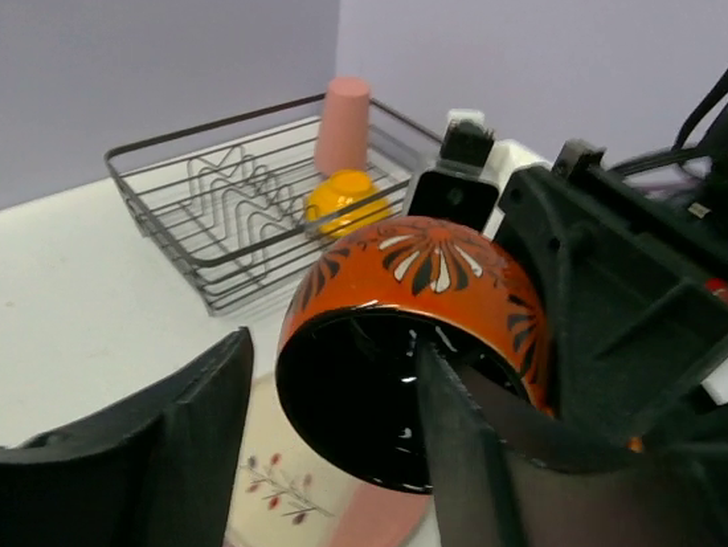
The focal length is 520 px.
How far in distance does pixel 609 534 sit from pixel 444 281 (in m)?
0.09

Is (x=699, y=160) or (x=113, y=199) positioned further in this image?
(x=113, y=199)

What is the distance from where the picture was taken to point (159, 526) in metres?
0.08

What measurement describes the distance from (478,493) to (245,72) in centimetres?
87.2

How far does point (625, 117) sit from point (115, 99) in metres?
0.67

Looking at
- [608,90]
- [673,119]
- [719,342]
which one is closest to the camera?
[719,342]

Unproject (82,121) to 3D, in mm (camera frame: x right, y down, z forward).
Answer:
(-388, -210, 705)

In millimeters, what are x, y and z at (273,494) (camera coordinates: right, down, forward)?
(-79, 192, 445)

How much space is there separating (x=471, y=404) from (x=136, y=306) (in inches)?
22.63

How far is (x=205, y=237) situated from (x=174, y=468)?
25.05 inches

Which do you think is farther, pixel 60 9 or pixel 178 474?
pixel 60 9

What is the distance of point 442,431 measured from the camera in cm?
11.2

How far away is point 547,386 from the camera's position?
0.492ft

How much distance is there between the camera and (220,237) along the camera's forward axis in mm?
696

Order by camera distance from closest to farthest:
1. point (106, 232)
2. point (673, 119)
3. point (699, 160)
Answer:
1. point (699, 160)
2. point (673, 119)
3. point (106, 232)

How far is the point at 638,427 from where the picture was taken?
14.3 centimetres

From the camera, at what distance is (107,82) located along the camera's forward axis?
0.70 m

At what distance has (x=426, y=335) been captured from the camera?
0.16 m

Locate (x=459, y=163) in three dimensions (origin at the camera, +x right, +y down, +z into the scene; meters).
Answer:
(0.047, -0.054, 0.256)

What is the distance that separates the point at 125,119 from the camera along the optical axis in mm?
747

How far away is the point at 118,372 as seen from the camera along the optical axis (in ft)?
1.72

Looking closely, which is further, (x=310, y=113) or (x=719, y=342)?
(x=310, y=113)

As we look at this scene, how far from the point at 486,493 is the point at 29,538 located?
57 millimetres
